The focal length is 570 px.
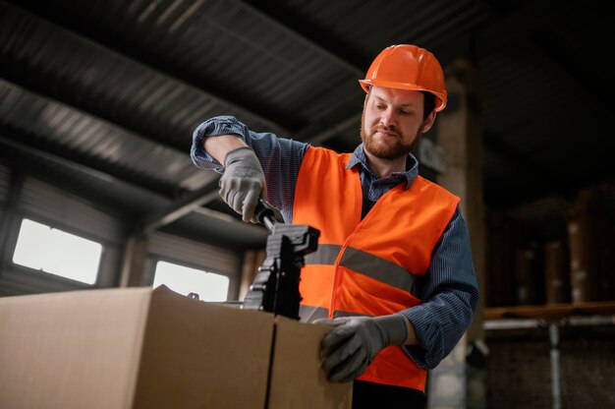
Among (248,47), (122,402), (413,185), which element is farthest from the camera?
(248,47)

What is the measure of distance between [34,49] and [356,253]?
673cm

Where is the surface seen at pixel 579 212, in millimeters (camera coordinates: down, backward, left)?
(116, -7980, -3774)

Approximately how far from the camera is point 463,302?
5.56ft

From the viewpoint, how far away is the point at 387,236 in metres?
1.68

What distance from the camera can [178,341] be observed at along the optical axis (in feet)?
3.21

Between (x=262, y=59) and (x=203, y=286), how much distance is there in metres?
7.27

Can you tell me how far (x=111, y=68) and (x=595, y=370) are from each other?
26.7 feet

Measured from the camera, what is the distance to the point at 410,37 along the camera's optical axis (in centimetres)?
622

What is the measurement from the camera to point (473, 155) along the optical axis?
17.5ft

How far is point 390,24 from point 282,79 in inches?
67.9

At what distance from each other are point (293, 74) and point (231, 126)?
5577mm

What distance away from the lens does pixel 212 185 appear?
970 centimetres

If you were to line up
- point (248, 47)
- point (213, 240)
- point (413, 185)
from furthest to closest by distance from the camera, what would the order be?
point (213, 240), point (248, 47), point (413, 185)

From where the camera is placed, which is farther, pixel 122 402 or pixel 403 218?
pixel 403 218

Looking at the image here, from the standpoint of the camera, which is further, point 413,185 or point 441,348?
point 413,185

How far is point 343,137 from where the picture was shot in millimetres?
8570

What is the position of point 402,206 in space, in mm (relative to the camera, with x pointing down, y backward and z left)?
(8, -1770, -292)

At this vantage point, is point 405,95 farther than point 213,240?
No

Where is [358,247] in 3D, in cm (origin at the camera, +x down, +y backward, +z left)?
(12, -166, -15)

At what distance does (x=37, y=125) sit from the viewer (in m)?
8.58

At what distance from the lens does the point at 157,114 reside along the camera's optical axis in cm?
824

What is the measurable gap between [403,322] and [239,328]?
21.9 inches
